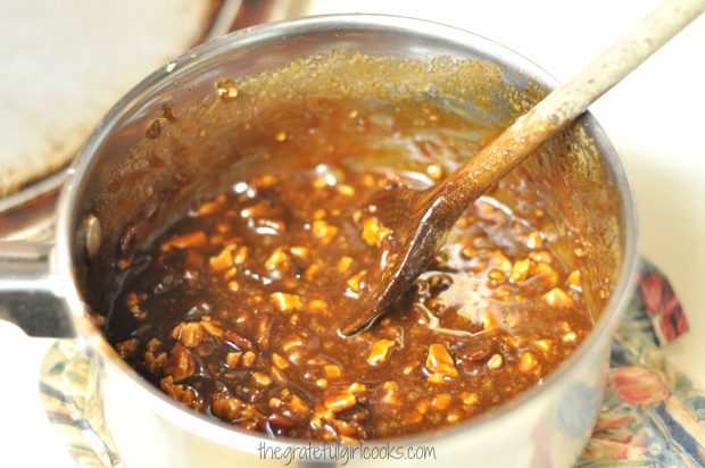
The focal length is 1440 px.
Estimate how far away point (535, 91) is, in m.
0.507
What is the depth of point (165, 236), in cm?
54.6
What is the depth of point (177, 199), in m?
0.550
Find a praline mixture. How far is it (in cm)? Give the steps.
Position in the image: (307, 285)
Edge pixels: (116, 302), (587, 309)
Apparent size = sqrt((587 - 116)^2 + (309 - 302)^2) = 471 px
True size: about 16.6 cm
Depth = focal length * true size / apparent size = 1440 * 16.6 / 471 = 50.8 cm
